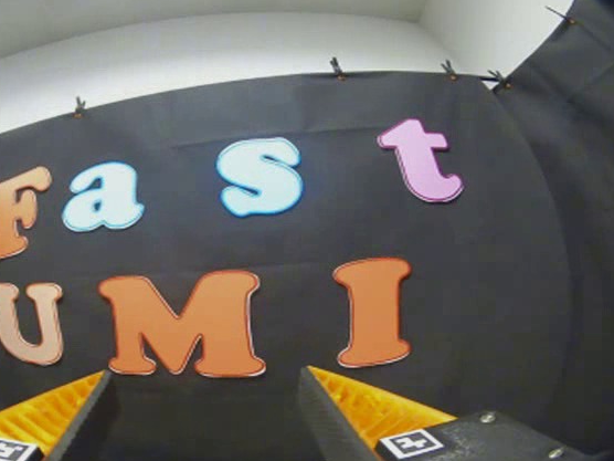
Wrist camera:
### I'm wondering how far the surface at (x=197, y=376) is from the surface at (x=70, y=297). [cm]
32 centimetres

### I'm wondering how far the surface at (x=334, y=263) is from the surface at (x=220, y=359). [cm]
28 centimetres

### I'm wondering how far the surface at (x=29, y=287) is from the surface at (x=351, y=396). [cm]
79 centimetres

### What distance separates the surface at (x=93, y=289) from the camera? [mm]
Approximately 595 millimetres.

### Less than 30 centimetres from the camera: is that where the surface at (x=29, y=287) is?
No.

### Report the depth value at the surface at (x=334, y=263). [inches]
Around 26 inches.

